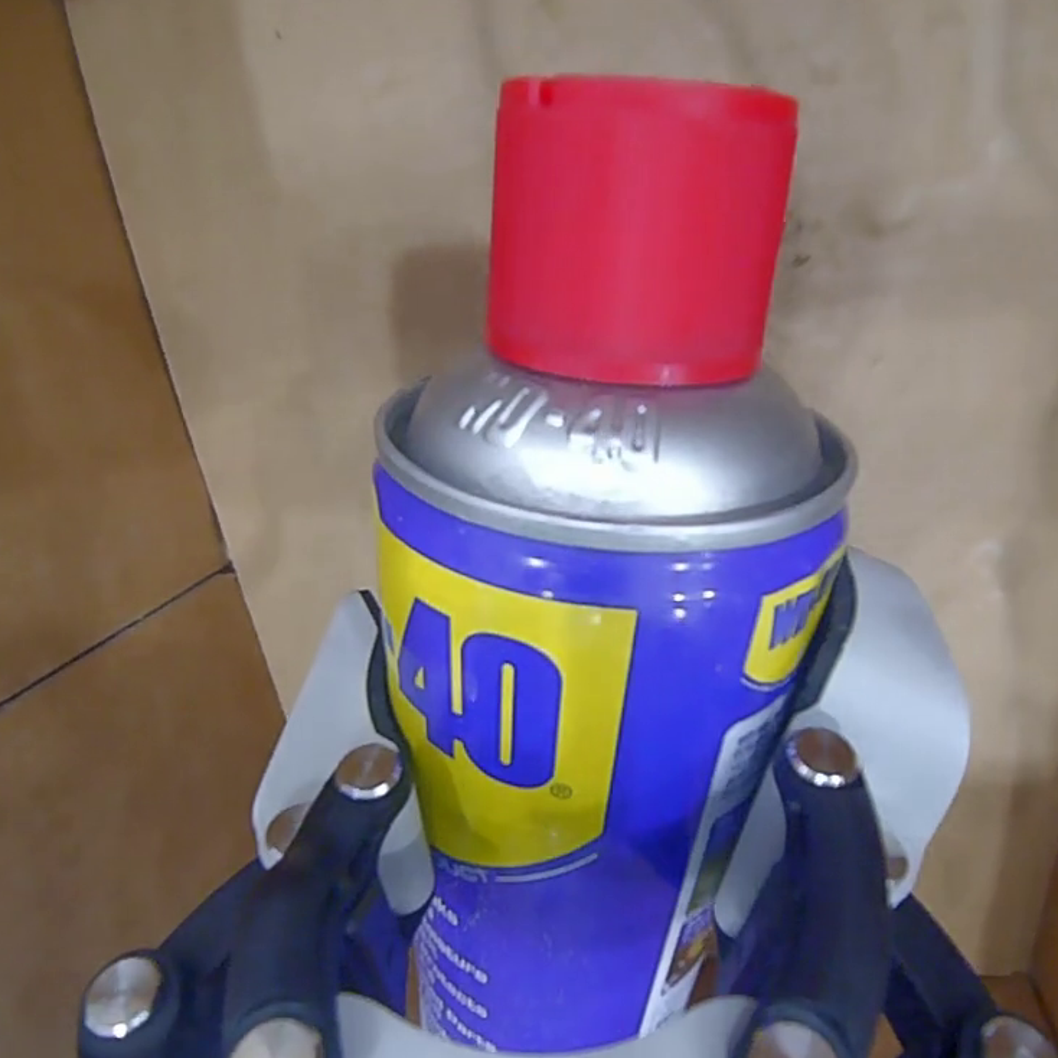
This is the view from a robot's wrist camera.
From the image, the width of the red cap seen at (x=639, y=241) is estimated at 1.3 in.
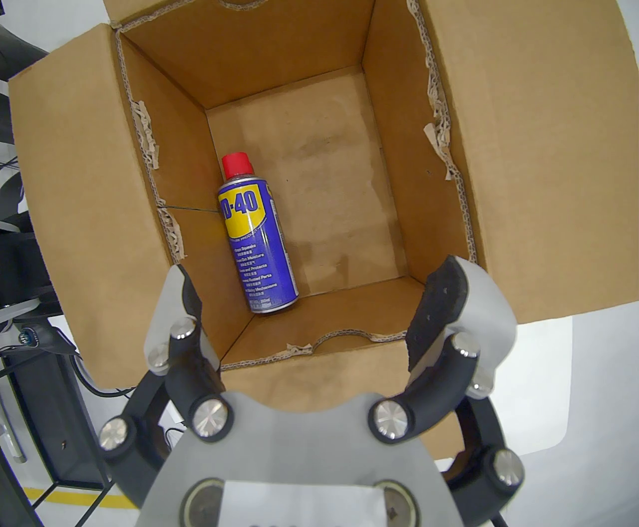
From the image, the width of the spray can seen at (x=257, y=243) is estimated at 2.4 in.
